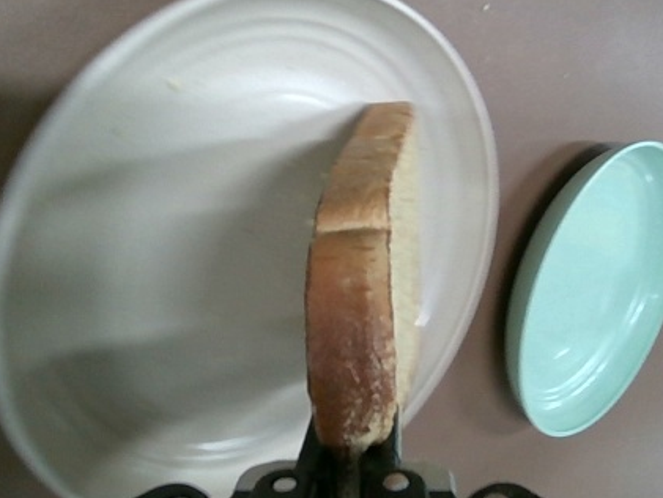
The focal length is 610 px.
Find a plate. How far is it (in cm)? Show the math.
Position in the image: (596, 281)
Edge pixels: (537, 428), (651, 143)
Size in the image = √((651 - 537)² + (428 - 143)²) = 307 px
Real size ≈ 19.7 cm
Depth = focal length · real size / size in the image = 610 · 19.7 / 307 = 39.1 cm
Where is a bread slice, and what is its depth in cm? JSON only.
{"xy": [364, 273], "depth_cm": 12.9}
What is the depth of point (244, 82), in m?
0.205
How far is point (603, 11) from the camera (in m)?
0.360
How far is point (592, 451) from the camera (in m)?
0.519
